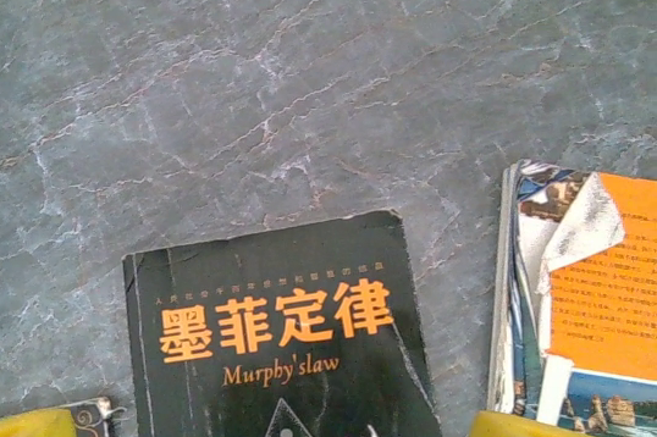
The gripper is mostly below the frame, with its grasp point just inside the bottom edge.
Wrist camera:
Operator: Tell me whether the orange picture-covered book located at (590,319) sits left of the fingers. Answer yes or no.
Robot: no
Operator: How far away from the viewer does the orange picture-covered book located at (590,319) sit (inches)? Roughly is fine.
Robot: About 9 inches from the camera.
